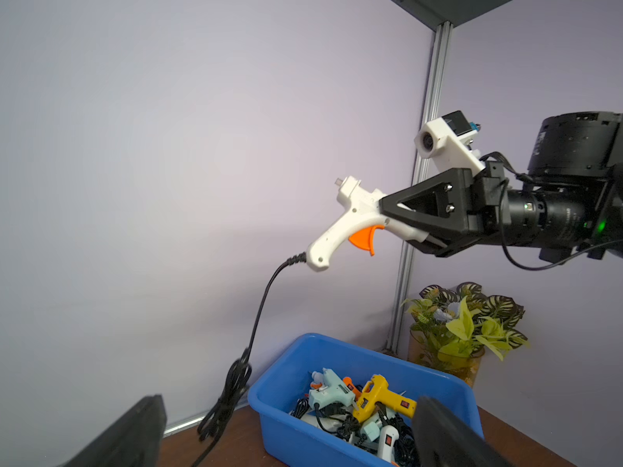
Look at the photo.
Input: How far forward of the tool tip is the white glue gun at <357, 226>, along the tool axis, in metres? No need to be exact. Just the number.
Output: 0.20
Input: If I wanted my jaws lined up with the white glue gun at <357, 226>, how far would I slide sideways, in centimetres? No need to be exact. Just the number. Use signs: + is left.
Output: -8
